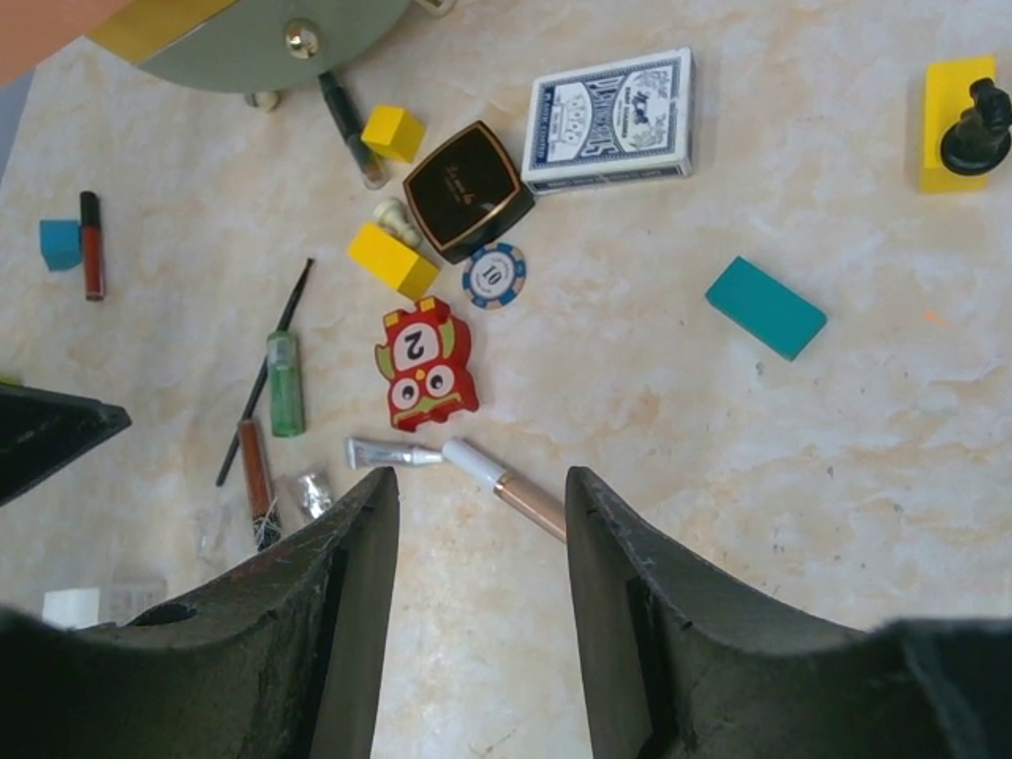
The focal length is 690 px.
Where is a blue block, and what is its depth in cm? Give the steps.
Location: (59, 230)
Opposite edges: (60, 220), (60, 271)
Size in pixels = 271 − 220 = 51 px
Real size ≈ 4.3 cm
Distance = focal length × real size ÷ size in pixels = 690 × 4.3 ÷ 51 = 58.2 cm
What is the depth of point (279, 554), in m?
0.10
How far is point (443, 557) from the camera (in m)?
0.38
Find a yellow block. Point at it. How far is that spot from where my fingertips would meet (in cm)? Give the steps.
Where the fingertips would meet: pixel (481, 478), depth ≈ 14.9 cm
Yellow block: pixel (380, 253), depth ≈ 40.8 cm
Forward = object depth − fingertip depth = 40.8 − 14.9 = 25.9 cm
Right of the fingertips ≈ -6.8 cm
Down from the fingertips ≈ -9.8 cm
Total distance = √(forward² + right² + down²) = √(25.9² + (-6.8)² + (-9.8)²) = 28.5 cm
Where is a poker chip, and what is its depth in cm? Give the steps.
Location: (497, 268)
Opposite edges: (471, 298), (518, 251)
Size in pixels = √((518 − 471)² + (298 − 251)²) = 66 px
Real size ≈ 3.8 cm
Distance = focal length × real size ÷ size in pixels = 690 × 3.8 ÷ 66 = 39.7 cm
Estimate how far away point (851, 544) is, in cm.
29.2
